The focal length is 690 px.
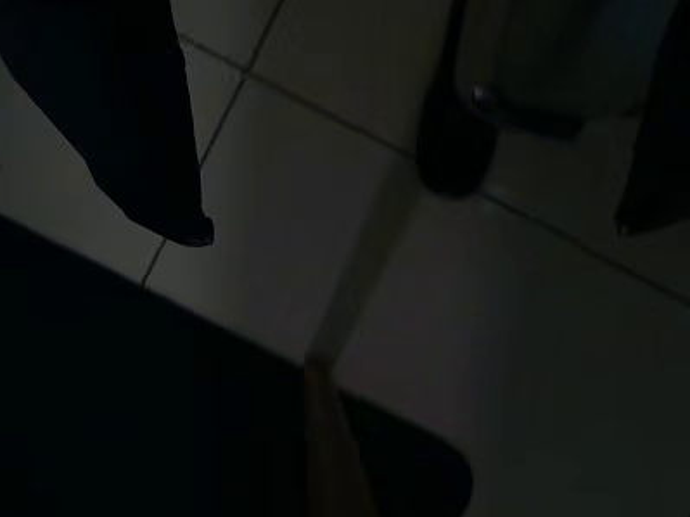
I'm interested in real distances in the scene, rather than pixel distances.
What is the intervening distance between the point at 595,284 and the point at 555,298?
0.130 ft

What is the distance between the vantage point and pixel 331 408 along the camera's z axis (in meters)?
0.551

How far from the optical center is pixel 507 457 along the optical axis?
66.1cm

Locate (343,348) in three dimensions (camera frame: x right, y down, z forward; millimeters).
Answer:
(-2, 89, 668)

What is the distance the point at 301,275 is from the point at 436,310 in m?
0.135

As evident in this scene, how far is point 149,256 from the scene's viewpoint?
684 mm

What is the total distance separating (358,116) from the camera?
0.663 metres

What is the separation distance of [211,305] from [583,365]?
36.8 centimetres

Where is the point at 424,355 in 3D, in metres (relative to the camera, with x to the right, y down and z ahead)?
(0.078, 0.095, 0.663)

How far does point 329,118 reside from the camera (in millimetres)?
665

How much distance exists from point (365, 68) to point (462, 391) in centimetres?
32.4

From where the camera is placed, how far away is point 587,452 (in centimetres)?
65.6

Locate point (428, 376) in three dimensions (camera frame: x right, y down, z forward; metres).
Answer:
(0.081, 0.115, 0.663)

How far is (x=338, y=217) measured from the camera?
2.187 ft

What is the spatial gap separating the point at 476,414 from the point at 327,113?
0.325 metres

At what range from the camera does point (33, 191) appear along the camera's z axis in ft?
2.265

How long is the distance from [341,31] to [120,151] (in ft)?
2.000

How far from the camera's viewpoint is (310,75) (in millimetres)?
666
